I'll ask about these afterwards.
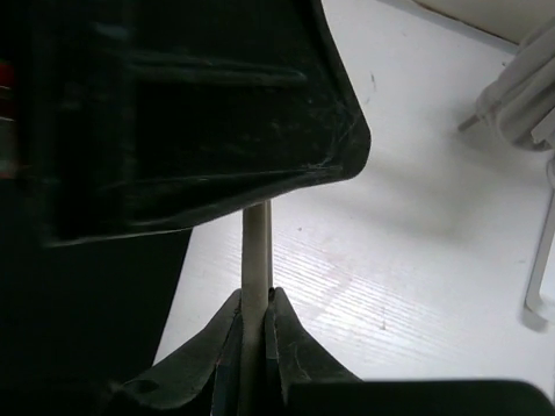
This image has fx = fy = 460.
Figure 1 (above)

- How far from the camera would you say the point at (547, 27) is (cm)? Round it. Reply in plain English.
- The camera is separated from the point at (547, 27) by 41 cm.
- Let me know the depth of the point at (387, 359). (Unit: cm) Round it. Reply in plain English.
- The point at (387, 359) is at a depth of 42 cm.
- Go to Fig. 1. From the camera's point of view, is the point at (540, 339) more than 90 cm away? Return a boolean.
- False
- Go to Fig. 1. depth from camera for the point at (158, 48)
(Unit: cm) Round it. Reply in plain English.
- Along the camera's viewing axis, the point at (158, 48) is 8 cm out.
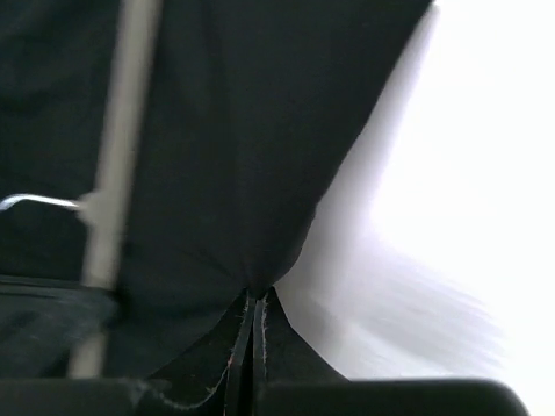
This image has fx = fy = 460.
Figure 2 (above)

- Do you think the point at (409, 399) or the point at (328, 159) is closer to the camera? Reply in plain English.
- Out of the point at (409, 399) and the point at (328, 159), closest to the camera is the point at (409, 399).
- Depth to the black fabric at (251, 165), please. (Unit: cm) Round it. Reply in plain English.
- In this image, the depth of the black fabric at (251, 165) is roughly 17 cm.
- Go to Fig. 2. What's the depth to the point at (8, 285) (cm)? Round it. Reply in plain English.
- The point at (8, 285) has a depth from the camera of 19 cm.
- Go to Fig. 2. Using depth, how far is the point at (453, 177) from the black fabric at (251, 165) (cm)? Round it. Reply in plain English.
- The direct distance between the point at (453, 177) and the black fabric at (251, 165) works out to 7 cm.
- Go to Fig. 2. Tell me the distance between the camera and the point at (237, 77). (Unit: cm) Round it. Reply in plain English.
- From the lens, the point at (237, 77) is about 18 cm away.
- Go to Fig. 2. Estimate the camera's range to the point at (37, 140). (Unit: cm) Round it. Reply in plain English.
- The distance between the lens and the point at (37, 140) is 21 cm.
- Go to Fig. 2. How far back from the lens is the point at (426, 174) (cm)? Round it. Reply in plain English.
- The depth of the point at (426, 174) is 17 cm.
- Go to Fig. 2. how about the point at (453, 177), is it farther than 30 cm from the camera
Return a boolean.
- False
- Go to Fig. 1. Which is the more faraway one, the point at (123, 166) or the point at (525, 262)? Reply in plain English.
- Comparing how far the point at (123, 166) and the point at (525, 262) are from the camera, the farther is the point at (525, 262).
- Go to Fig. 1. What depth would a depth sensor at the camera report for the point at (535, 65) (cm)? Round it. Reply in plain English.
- From the lens, the point at (535, 65) is about 38 cm away.
